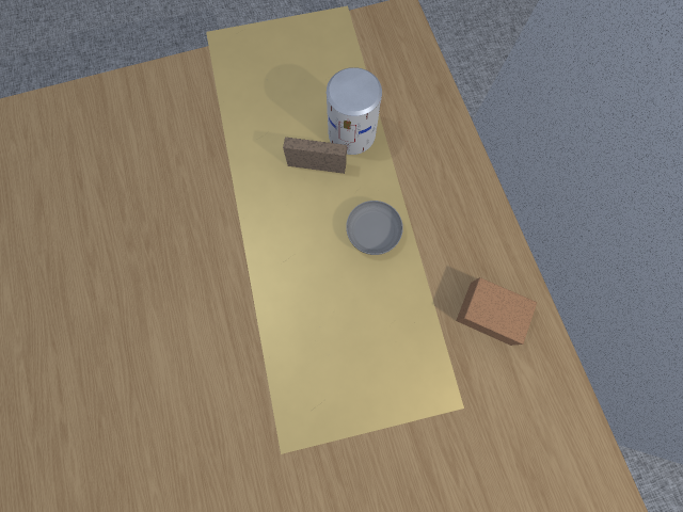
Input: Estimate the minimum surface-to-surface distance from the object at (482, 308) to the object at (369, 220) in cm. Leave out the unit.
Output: 11.7
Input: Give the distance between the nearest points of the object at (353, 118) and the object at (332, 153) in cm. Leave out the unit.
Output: 1.4
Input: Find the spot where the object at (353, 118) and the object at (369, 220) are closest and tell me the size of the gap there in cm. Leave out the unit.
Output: 8.6
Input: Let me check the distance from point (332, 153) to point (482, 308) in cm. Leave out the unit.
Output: 29.3
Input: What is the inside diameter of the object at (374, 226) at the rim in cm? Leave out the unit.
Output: 7.9
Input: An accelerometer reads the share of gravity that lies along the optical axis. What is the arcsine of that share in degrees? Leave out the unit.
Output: 75
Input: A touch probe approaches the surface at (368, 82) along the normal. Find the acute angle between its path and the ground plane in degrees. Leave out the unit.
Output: 89
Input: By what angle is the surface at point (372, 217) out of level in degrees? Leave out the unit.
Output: 3
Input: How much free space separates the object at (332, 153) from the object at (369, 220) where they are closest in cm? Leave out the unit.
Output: 6.2
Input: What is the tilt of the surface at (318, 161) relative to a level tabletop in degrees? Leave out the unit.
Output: 90
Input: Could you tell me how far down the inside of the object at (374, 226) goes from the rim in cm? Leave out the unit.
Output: 1.6
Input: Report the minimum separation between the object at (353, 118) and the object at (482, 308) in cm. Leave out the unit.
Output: 25.4
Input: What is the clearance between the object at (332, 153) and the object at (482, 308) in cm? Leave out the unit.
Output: 24.7
